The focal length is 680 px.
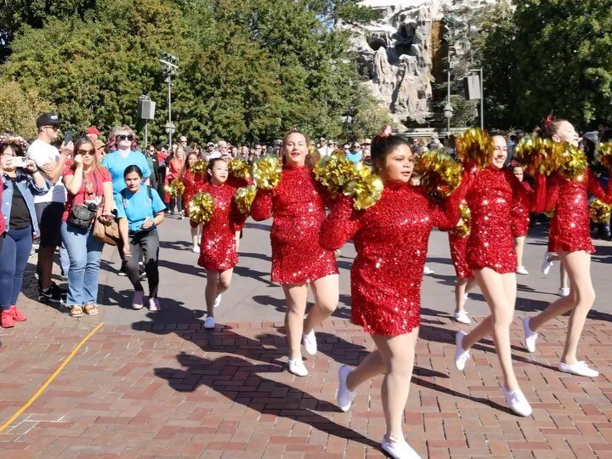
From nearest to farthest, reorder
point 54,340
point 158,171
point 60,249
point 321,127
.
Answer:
point 54,340 → point 60,249 → point 158,171 → point 321,127

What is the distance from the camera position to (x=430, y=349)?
5.97 m

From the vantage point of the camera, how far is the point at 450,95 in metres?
58.9

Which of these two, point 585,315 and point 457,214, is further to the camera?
point 585,315

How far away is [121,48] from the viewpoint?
3369cm

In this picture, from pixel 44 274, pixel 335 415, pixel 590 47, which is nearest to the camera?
pixel 335 415

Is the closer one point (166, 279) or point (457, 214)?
point (457, 214)

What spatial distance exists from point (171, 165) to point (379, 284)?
1233cm

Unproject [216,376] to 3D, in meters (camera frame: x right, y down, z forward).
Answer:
(-0.71, 1.16, 5.42)

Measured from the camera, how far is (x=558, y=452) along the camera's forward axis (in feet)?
12.8

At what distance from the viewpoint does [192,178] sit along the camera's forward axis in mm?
9805

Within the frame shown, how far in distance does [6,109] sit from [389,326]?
86.7ft

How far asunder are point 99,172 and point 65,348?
6.99 feet

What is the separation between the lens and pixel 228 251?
22.0 feet

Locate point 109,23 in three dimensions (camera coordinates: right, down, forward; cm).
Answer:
(-1012, -1060, 3519)

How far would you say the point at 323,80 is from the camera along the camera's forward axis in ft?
125

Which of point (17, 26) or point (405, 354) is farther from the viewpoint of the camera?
point (17, 26)

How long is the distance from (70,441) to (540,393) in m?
3.17

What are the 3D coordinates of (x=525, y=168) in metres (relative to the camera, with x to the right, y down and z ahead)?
(1.62, -0.45, 5.03)

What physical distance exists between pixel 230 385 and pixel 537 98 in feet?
110

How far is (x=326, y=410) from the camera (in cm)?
465

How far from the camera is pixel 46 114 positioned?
756 cm

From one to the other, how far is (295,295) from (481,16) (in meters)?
55.0
